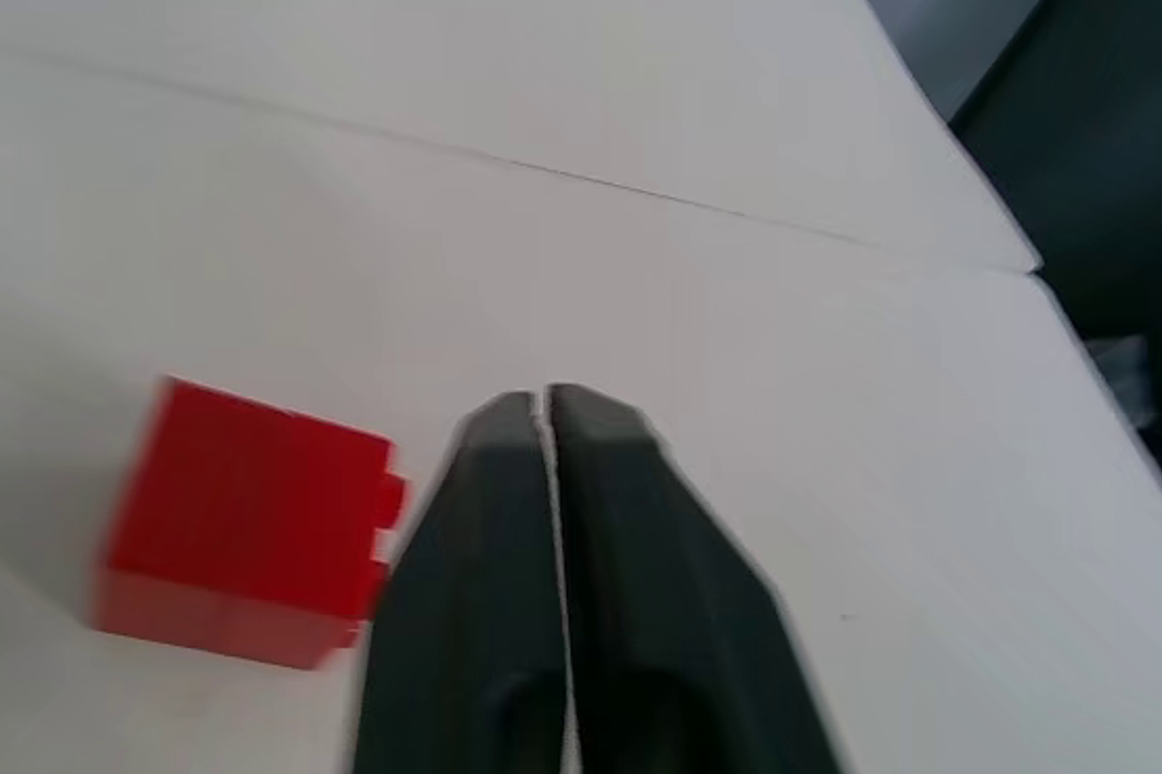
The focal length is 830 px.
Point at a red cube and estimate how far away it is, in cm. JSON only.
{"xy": [250, 525], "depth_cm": 12.3}
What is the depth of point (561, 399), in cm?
8.6
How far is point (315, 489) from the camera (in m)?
0.129
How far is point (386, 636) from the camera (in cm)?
6.1
